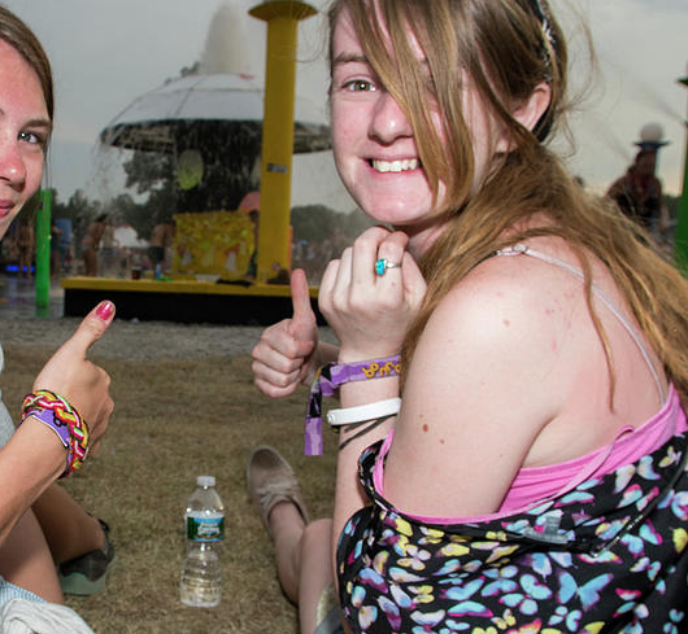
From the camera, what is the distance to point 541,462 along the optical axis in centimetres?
125

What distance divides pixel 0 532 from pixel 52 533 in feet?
4.35

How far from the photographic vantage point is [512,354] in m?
1.15

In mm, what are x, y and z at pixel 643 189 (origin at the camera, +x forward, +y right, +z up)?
(9358, 3086, 1299)

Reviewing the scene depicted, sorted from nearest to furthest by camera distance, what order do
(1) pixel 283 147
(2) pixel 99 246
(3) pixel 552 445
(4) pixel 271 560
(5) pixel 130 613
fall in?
(3) pixel 552 445, (5) pixel 130 613, (4) pixel 271 560, (1) pixel 283 147, (2) pixel 99 246

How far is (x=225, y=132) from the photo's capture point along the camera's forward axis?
17348mm

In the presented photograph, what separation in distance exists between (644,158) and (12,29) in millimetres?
9082

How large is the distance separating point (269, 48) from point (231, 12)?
33.4 ft

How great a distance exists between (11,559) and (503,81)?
1.39m

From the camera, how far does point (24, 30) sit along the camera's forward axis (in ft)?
5.12

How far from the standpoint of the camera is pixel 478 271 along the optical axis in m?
1.23

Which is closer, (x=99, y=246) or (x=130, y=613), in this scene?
(x=130, y=613)

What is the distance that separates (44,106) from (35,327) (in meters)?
7.49

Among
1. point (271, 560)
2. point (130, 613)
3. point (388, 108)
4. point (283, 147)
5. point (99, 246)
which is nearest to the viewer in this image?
point (388, 108)

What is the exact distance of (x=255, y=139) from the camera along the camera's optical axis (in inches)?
689

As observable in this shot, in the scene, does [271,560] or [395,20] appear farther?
[271,560]

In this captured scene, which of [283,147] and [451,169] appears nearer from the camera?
[451,169]

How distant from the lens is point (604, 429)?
1.25 meters

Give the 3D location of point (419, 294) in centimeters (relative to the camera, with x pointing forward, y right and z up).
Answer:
(137, 12, 3)

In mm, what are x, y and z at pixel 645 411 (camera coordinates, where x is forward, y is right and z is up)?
(1313, 448, -144)

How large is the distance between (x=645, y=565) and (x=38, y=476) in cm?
89

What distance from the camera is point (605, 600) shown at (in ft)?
4.04

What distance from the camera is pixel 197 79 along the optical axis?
16655mm
